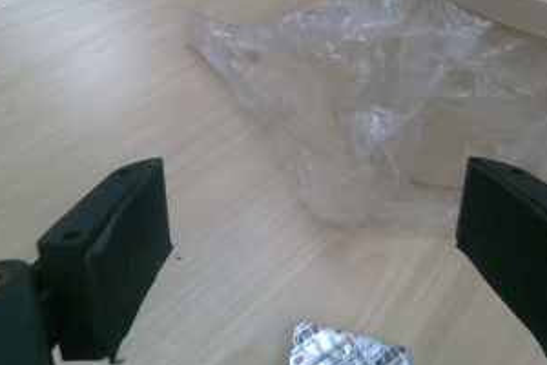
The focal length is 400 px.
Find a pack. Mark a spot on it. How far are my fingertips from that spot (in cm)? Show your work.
Where the fingertips would meet: at (309, 181), depth ≈ 11.4 cm
Pack: at (350, 353), depth ≈ 18.0 cm
Ahead = object depth - fingertip depth = 18.0 - 11.4 = 6.6 cm
Right of the fingertips ≈ 2.5 cm
Down from the fingertips ≈ 8.3 cm
Straight-line distance = sqrt(ahead^2 + right^2 + down^2) = sqrt(6.6^2 + 2.5^2 + 8.3^2) = 10.9 cm
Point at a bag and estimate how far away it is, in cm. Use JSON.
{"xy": [398, 92], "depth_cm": 18.0}
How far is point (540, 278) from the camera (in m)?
0.072
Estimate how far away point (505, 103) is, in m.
0.182
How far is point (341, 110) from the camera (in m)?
0.197
